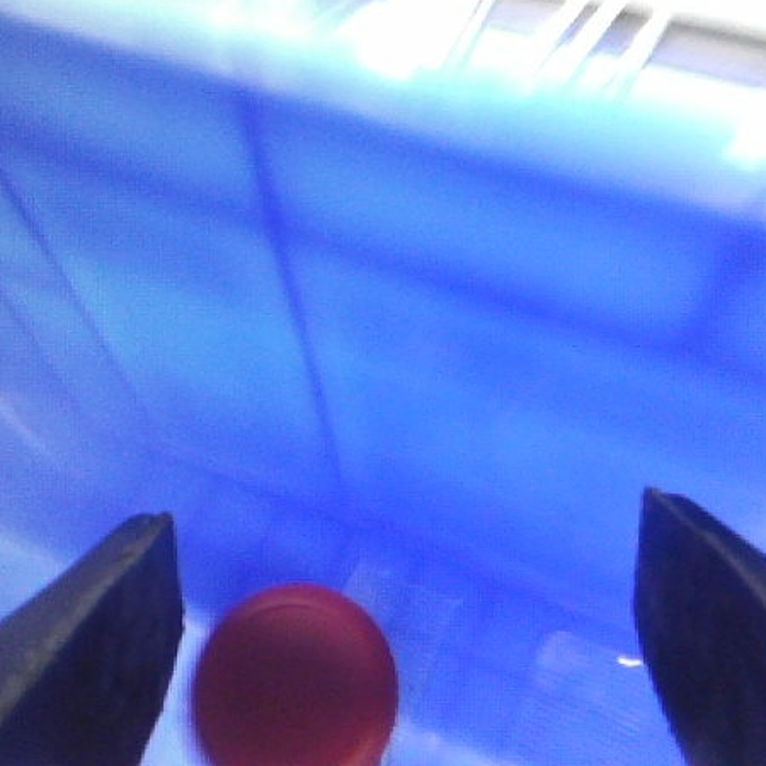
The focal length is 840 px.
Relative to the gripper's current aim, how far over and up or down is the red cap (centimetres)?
left 2.1; down 4.4
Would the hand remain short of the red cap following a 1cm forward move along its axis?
yes
